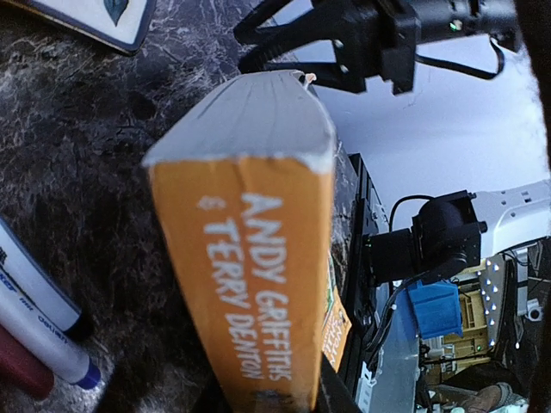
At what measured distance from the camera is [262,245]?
0.112ft

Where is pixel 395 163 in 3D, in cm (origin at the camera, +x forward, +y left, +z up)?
(50.4, -23.4, 8.2)

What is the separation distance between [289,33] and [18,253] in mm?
159

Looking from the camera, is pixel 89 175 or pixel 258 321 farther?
pixel 89 175

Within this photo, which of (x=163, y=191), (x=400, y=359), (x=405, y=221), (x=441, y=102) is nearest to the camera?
(x=163, y=191)

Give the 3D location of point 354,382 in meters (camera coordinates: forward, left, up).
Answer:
(0.264, -0.090, -0.183)

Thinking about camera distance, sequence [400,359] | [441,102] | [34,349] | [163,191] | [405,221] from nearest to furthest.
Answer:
[163,191]
[34,349]
[441,102]
[400,359]
[405,221]

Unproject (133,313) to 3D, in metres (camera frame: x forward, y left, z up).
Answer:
(0.104, 0.054, -0.042)

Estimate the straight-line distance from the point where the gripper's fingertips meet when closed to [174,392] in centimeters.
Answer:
5.3

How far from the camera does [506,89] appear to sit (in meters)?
0.352

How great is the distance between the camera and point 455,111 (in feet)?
1.344

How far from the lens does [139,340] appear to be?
0.337 feet

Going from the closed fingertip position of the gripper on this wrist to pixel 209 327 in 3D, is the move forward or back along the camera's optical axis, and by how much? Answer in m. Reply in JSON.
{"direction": "back", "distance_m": 0.050}

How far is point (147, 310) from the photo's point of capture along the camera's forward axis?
0.110 meters

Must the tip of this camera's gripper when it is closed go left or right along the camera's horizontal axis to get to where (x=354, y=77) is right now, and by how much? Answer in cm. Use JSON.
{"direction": "right", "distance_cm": 5.0}

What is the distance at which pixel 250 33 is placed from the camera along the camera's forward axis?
18.7 centimetres

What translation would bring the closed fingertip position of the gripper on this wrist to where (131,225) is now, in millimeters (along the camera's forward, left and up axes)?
(22, 60, 46)

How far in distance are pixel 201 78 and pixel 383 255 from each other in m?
0.271

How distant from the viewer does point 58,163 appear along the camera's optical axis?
9.2cm

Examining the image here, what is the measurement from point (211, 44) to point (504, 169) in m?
0.562

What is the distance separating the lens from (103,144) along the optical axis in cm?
11.1

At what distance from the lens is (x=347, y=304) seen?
0.284 meters

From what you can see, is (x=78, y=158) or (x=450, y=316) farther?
(x=450, y=316)

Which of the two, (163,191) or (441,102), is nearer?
(163,191)

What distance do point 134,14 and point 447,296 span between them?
2.341ft

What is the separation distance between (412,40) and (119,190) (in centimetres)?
15.9

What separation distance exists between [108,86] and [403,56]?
0.151 m
